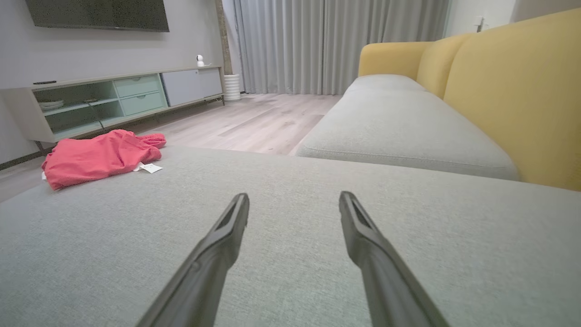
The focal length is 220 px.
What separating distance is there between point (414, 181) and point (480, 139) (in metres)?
0.406

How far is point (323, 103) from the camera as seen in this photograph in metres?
2.925

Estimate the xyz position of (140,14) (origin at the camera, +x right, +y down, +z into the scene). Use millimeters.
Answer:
(-1445, -1610, 2072)

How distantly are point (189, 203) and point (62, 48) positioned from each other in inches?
93.33

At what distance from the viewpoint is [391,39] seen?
299.5 cm

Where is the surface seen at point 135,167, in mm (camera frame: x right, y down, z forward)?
(-299, -27, 425)

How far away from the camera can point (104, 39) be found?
1.898m

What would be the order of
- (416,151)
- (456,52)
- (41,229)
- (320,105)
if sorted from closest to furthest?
(41,229)
(416,151)
(456,52)
(320,105)

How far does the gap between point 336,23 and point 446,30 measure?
139.4cm

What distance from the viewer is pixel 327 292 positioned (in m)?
0.187

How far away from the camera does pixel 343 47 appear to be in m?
3.219

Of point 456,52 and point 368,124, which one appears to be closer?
point 368,124

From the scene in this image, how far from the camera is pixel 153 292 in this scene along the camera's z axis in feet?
0.655

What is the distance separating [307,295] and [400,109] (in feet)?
2.771

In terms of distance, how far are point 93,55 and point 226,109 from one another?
131.0 cm

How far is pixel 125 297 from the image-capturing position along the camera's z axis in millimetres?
197

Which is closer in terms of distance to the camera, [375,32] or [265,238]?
[265,238]

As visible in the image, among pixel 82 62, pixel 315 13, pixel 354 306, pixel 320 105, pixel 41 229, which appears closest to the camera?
pixel 354 306

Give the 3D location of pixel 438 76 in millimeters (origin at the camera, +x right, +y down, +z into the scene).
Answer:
(939, -670, 1394)

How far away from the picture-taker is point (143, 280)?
210 millimetres

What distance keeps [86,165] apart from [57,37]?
6.980 feet

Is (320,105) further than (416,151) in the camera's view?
Yes

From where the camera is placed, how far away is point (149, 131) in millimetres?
2054
